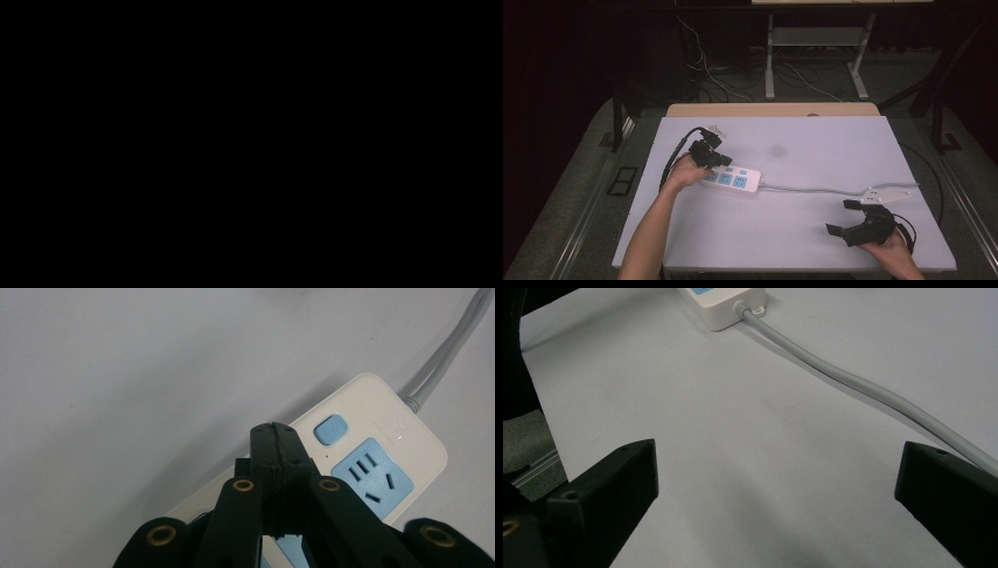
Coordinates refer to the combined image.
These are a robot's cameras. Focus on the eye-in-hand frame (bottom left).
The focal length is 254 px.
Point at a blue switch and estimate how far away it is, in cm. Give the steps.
Location: (330, 430)
Edges: (322, 421), (338, 438)
Size in pixels = √((338 - 322)² + (438 - 421)²) = 23 px
True size ≈ 1.2 cm
Depth = focal length × true size / size in pixels = 254 × 1.2 / 23 = 13.3 cm
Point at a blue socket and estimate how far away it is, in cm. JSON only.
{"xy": [371, 474], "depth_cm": 13.0}
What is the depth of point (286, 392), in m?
0.173
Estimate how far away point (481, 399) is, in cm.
19.0
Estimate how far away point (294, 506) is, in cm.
8.1
